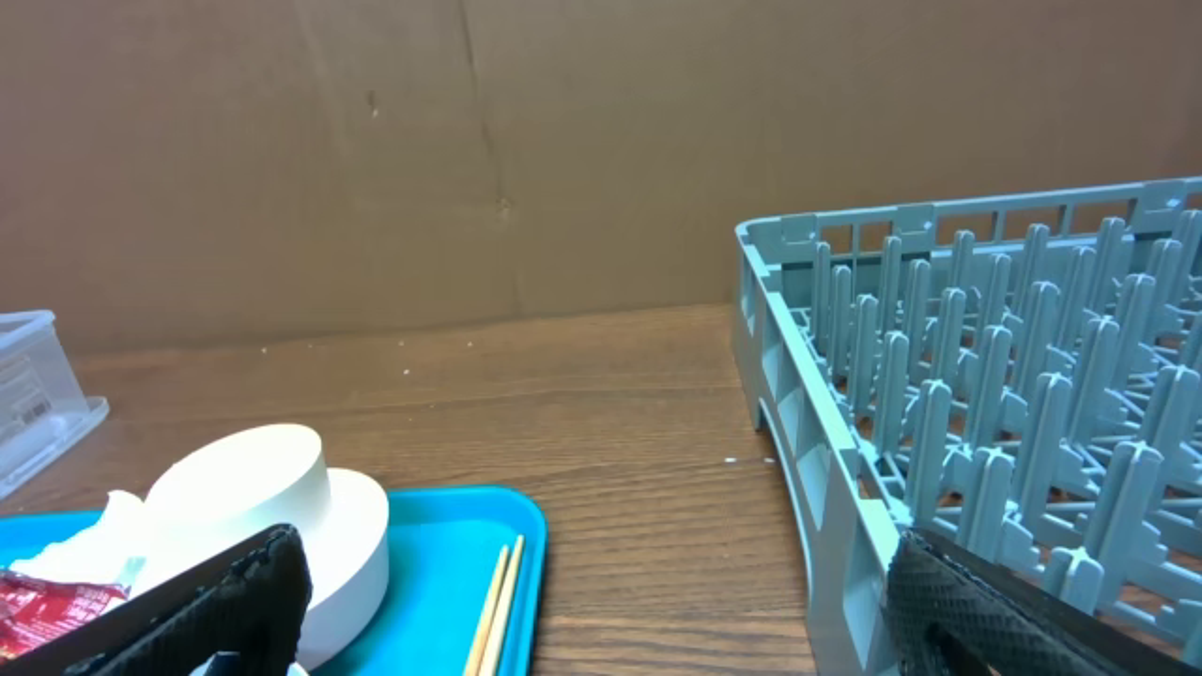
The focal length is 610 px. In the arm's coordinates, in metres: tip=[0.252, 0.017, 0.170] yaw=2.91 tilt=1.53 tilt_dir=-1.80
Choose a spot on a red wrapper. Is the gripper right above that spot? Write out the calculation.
Red wrapper: at (47, 609)
Spot straight below the gripper: below the image
Error right in the image ≈ -0.308 m
Error up in the image ≈ 0.147 m
Image right, in the arm's axes = (cos(yaw), sin(yaw)) = (cos(2.91), sin(2.91)) = (-0.973, 0.230)
Image up, in the arm's axes = (-sin(yaw), cos(yaw)) = (-0.230, -0.973)
Move = error right · image right + error up · image up = -0.308 · (-0.973, 0.230) + 0.147 · (-0.230, -0.973) = (0.266, -0.214) m
New position = tip + move = (0.252, 0.017) + (0.266, -0.214) = (0.518, -0.197) m
Length of the move = √(0.266² + (-0.214)²) = 0.341 m
Lined up (within 0.02 m)? 0.341 ≥ 0.02, so no
